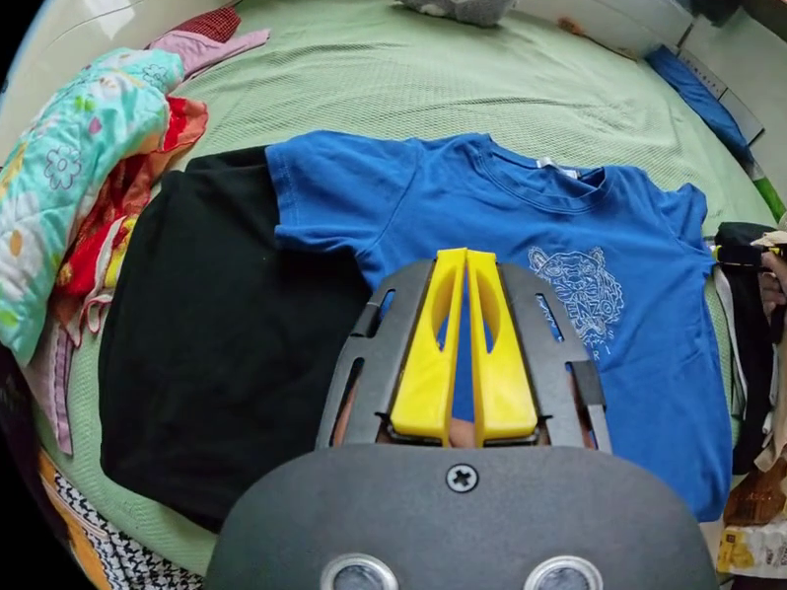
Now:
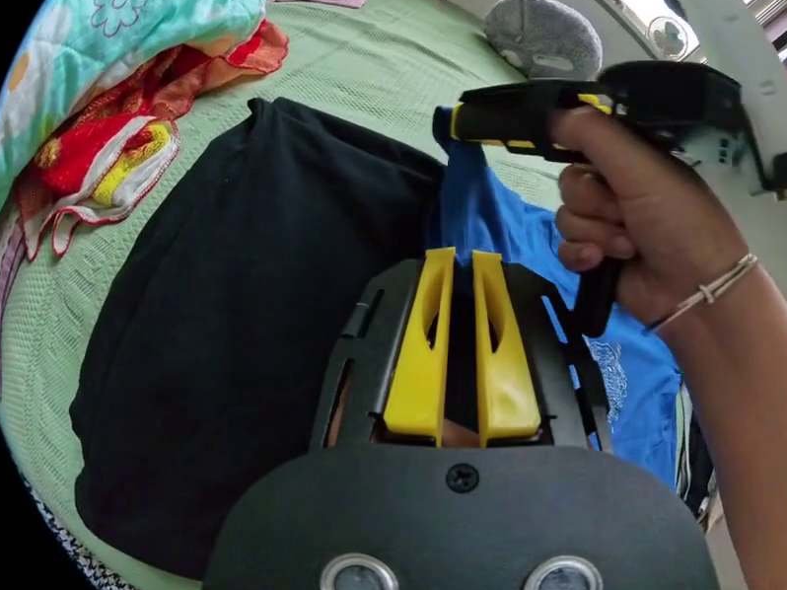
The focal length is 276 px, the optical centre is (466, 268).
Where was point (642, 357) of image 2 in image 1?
[648, 255]
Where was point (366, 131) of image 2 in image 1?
[253, 150]
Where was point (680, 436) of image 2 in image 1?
[725, 340]
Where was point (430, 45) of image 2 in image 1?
[336, 40]
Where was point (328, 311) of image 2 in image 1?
[222, 292]
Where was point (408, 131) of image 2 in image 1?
[312, 127]
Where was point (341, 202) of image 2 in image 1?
[229, 213]
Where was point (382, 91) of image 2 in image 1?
[288, 105]
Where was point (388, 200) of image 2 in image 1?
[262, 195]
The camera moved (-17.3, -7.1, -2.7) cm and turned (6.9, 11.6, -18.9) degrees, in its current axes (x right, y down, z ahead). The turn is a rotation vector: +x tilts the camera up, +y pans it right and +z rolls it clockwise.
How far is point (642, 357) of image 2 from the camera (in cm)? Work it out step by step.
In image 1: (648, 255)
Lens distortion: too large to triangulate
Depth ≈ 49.4 cm
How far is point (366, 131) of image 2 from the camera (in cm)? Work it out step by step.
In image 1: (253, 150)
Lens distortion: too large to triangulate
Depth ≈ 29.0 cm
